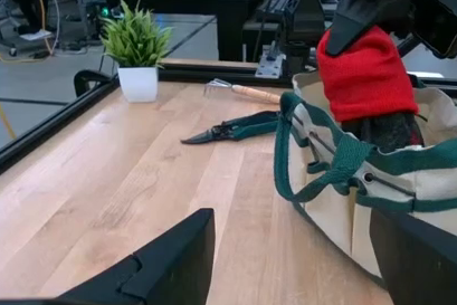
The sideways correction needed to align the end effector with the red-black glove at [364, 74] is 76 millimetres right.
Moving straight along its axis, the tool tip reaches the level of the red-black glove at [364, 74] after 199 millimetres.
